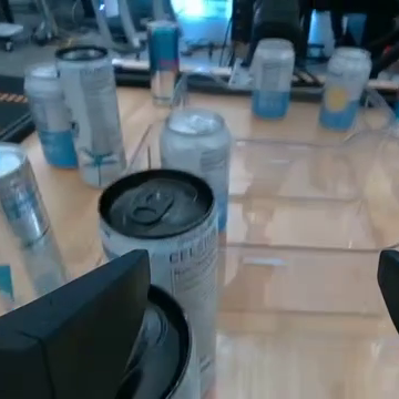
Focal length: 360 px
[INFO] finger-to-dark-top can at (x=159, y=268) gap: 7 centimetres
